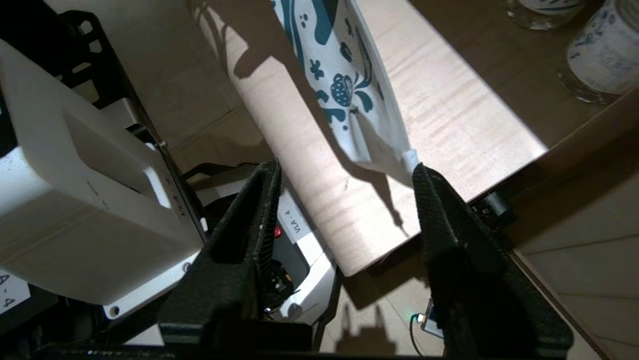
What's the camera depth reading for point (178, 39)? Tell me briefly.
Looks like 142.1 cm.
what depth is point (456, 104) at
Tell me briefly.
Close to 30.7 cm.
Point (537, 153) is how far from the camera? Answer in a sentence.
That's 28.3 cm.
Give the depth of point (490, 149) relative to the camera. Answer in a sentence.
I'd estimate 28.9 cm.
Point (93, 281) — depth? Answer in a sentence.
The camera is 31.5 cm from point (93, 281).
